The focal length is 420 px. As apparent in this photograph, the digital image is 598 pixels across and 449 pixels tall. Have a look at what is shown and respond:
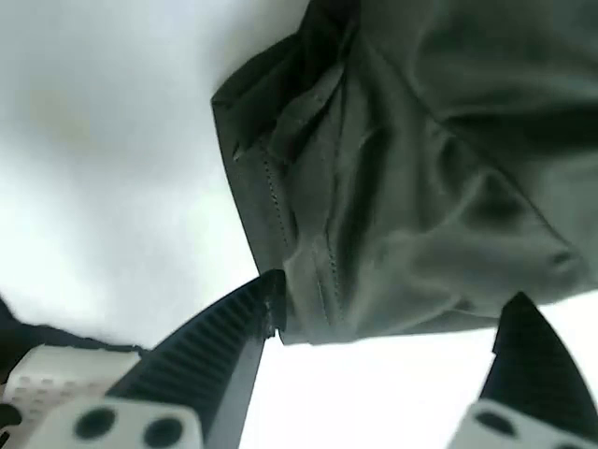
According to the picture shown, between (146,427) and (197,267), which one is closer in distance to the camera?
(146,427)

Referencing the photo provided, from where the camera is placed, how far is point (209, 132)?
14.4cm

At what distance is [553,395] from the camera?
0.264 ft

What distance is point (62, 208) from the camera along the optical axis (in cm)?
16.3

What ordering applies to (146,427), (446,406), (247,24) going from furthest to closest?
(446,406)
(247,24)
(146,427)

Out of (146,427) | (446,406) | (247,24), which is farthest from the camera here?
(446,406)

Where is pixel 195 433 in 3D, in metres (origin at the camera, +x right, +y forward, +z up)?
(-0.019, 0.070, -0.035)

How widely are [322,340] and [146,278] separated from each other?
7.8 cm

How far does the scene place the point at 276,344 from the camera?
189 mm

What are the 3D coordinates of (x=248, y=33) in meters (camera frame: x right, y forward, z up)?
(-0.019, 0.129, 0.058)

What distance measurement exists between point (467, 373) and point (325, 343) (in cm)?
6.6

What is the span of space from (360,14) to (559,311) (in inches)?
5.29

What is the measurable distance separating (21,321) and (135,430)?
0.530ft

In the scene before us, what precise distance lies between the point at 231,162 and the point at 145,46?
0.144 ft

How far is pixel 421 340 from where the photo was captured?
180 millimetres

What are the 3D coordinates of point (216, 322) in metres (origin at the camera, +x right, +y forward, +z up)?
(-0.023, 0.104, -0.024)

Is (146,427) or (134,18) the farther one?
(134,18)

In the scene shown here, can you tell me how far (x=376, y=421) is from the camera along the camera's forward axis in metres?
0.208

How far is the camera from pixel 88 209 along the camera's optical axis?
0.162 metres

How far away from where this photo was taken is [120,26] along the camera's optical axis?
0.130 metres

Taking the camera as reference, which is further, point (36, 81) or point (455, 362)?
point (455, 362)

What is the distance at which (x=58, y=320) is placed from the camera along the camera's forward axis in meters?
0.191

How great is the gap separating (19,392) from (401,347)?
0.173 m
